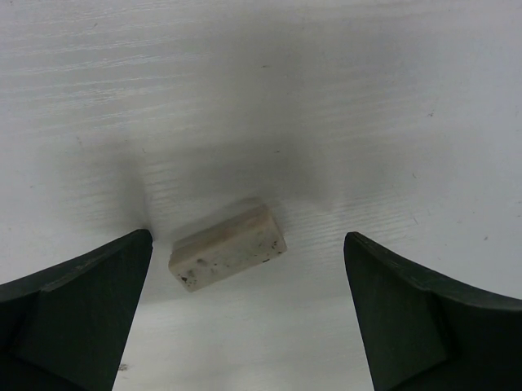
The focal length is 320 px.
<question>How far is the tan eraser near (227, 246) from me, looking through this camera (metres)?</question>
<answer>Looks like 0.145 m.</answer>
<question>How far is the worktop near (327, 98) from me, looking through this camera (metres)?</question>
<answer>Looks like 0.127 m.</answer>
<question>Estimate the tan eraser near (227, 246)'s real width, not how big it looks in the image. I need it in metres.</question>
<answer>It measures about 0.025 m.</answer>
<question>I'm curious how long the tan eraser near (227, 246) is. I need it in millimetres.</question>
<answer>It comes to about 54 mm.</answer>
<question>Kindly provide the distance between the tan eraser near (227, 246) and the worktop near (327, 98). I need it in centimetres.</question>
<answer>About 7.6 cm apart.</answer>
